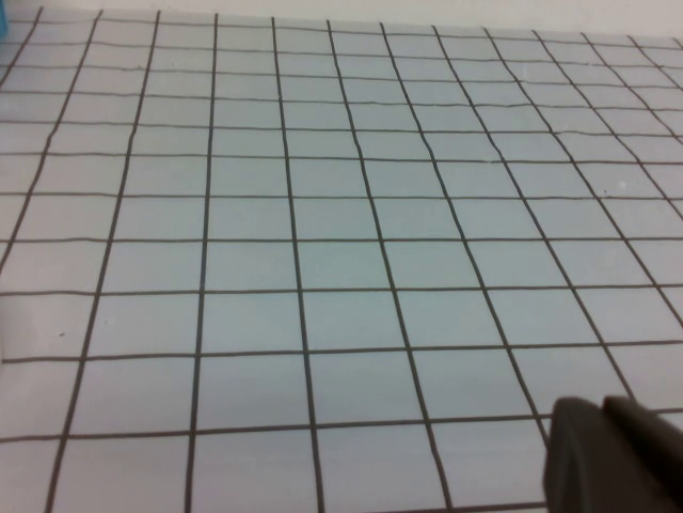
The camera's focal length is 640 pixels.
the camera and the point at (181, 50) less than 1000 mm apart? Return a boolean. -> true
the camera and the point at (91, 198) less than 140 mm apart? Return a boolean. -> false
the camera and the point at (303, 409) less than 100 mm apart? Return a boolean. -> false
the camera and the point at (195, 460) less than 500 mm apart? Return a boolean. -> true
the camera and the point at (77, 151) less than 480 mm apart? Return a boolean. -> true
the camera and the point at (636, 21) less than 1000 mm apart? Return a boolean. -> true
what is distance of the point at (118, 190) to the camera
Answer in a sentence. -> In this image, the depth of the point at (118, 190) is roughly 359 mm.
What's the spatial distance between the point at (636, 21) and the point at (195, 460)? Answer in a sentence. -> distance from the point at (636, 21) to the point at (195, 460) is roughly 572 mm
